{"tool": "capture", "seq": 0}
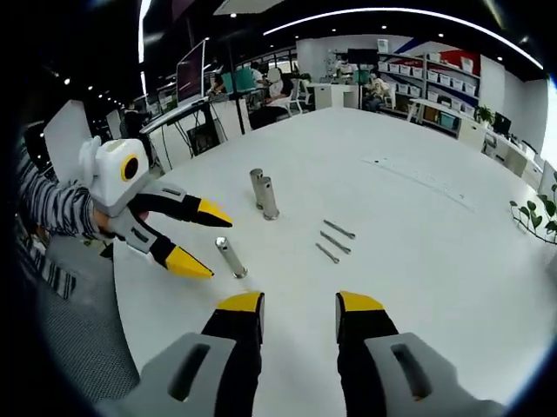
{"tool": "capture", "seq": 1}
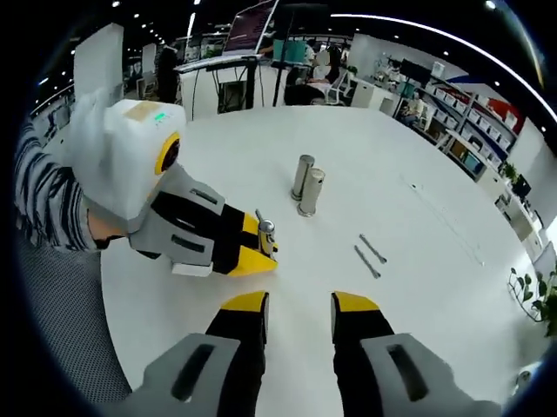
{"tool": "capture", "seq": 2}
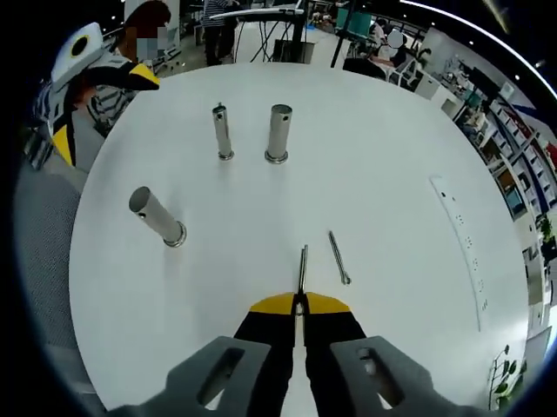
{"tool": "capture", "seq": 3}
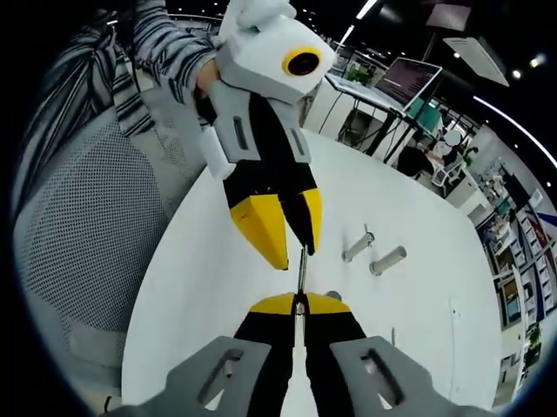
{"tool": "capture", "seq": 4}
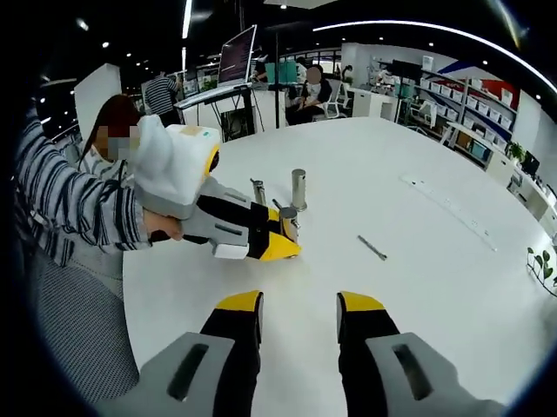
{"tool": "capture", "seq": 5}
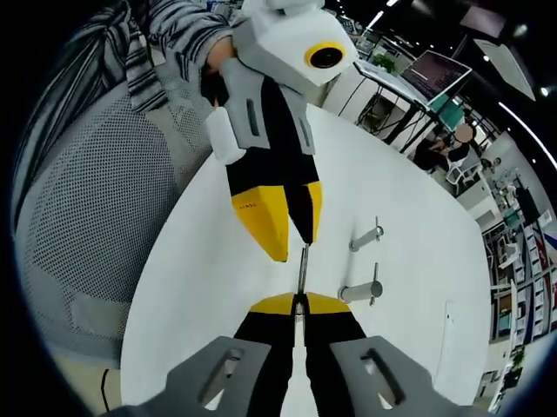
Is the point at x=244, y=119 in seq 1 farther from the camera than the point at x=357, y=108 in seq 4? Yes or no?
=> No.
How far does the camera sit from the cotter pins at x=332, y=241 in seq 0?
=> 23.2 cm.
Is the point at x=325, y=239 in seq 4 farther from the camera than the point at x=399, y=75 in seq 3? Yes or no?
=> No.
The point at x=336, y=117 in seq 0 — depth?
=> 73.0 cm.
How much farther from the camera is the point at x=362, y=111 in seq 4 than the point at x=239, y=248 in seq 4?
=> 267.1 cm.
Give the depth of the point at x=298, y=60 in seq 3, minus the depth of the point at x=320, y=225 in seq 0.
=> -16.9 cm.
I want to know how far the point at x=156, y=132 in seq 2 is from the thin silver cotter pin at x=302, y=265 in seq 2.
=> 27.7 cm.
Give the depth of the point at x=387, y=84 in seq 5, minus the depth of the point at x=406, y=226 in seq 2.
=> 17.9 cm.
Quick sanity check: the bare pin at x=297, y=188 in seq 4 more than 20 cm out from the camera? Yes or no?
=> Yes.
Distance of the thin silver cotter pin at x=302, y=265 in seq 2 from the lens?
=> 15.2 cm.
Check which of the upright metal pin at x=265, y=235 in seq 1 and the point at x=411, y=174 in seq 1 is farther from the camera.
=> The point at x=411, y=174 in seq 1.
